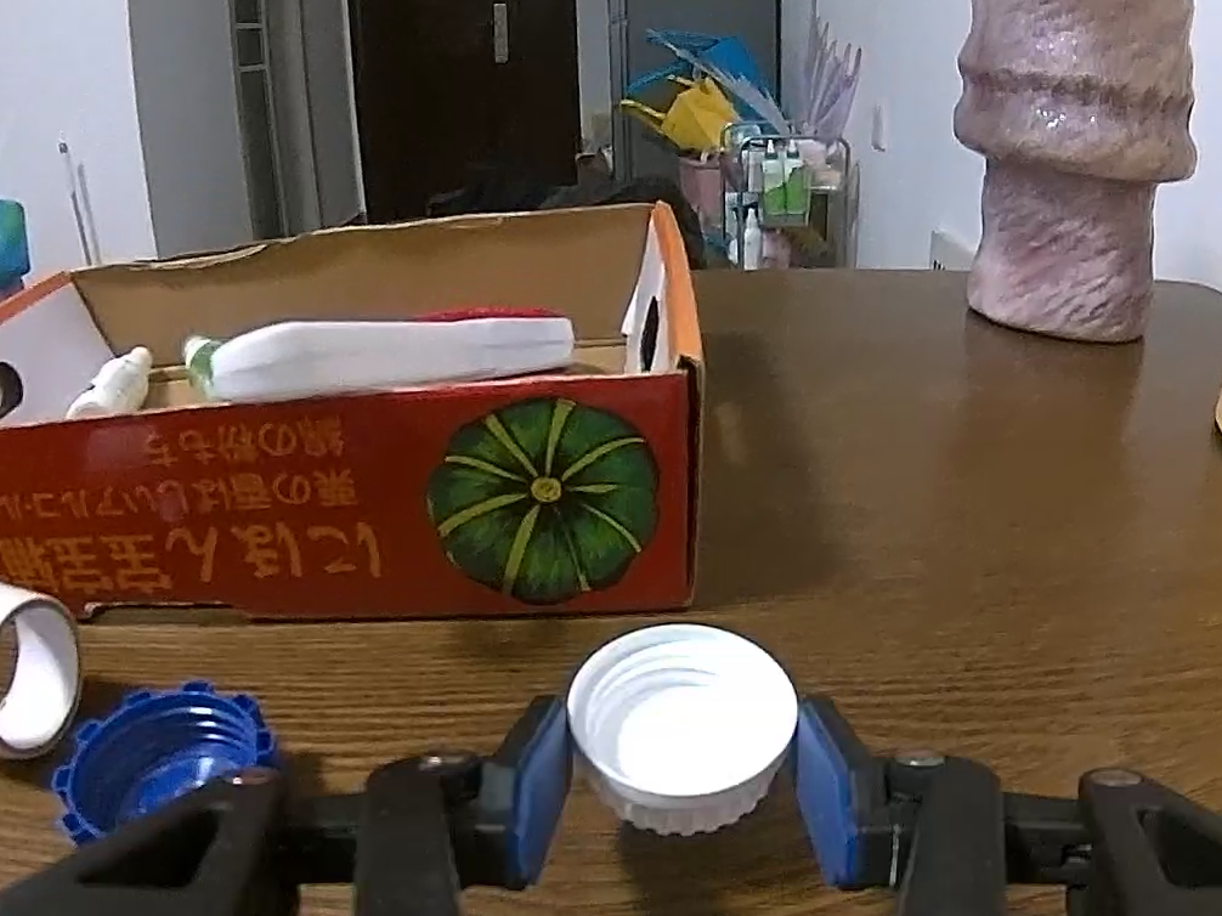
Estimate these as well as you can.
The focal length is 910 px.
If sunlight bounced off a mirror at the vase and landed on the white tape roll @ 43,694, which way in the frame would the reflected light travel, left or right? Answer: Left.
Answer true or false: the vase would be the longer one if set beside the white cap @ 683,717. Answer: True.
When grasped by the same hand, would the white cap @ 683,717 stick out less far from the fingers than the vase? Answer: Yes.
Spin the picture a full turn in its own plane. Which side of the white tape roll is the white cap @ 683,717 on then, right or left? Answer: Right.
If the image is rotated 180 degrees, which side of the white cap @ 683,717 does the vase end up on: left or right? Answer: Left.
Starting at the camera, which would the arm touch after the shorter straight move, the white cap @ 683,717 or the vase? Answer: The white cap.
